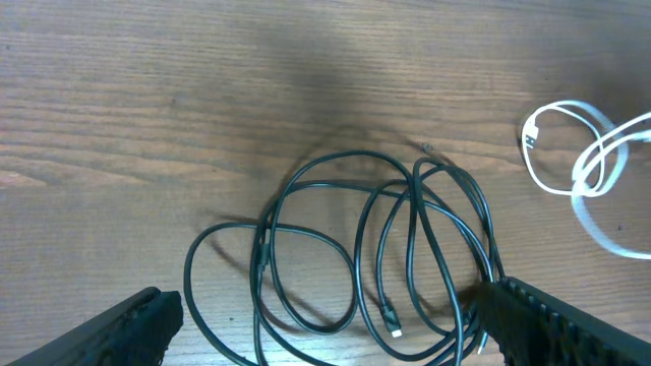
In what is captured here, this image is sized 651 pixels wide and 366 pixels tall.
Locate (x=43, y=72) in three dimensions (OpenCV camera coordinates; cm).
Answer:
(-24.7, -9.7, 28.4)

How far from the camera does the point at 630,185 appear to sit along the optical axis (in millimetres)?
352

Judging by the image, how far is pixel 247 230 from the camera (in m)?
0.281

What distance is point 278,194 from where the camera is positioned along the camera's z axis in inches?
11.48

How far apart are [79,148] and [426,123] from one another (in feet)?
1.030

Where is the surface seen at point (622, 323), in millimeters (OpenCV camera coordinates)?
(282, 135, 314)

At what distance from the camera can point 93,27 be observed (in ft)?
0.985

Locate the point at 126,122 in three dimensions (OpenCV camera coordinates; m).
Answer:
(-0.175, -0.053, 0.285)

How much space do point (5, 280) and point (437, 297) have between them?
343 millimetres

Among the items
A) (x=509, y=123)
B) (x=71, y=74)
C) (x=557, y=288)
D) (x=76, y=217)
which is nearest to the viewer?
(x=76, y=217)

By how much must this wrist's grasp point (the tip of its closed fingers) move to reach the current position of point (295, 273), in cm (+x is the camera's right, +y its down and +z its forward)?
(-2.7, 4.2, 18.4)

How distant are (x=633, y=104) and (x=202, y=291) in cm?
50.2

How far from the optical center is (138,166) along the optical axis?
278mm

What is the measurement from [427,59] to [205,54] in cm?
22.5

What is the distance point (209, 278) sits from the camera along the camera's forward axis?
10.52 inches

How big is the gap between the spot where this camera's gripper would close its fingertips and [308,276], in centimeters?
19.1

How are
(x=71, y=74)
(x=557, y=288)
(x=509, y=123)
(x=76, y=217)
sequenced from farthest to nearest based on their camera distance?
(x=509, y=123)
(x=557, y=288)
(x=71, y=74)
(x=76, y=217)

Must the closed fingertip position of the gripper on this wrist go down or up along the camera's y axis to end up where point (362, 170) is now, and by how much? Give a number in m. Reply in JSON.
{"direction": "up", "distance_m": 0.046}

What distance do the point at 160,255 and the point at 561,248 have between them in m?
0.371

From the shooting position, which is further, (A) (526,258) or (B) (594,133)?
(B) (594,133)

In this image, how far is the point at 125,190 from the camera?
27.2 centimetres

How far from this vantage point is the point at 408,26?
1.168 feet

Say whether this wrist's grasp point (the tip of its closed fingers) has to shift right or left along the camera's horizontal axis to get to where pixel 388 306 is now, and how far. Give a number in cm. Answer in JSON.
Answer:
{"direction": "right", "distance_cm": 5.2}

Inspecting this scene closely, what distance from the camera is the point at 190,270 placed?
0.266m

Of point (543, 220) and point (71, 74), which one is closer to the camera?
point (71, 74)

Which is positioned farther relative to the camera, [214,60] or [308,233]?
[214,60]

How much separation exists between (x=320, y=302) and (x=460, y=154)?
196mm
